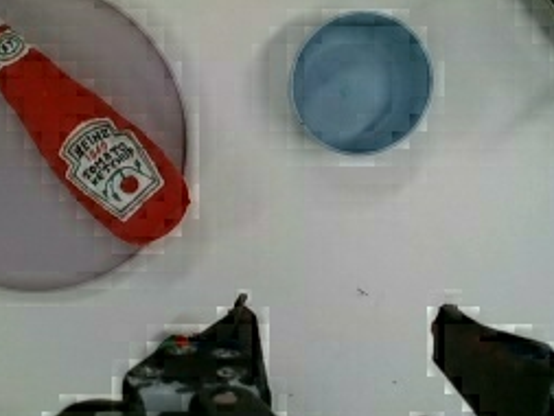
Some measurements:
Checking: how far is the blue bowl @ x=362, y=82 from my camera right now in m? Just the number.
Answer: 0.561
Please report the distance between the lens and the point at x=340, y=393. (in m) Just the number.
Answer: 0.558
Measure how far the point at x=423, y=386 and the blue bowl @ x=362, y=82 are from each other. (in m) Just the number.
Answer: 0.254
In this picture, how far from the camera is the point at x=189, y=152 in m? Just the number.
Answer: 0.551
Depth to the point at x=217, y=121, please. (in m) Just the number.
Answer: 0.555
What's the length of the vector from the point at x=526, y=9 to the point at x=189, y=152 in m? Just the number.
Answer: 0.306
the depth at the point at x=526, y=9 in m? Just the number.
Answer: 0.588
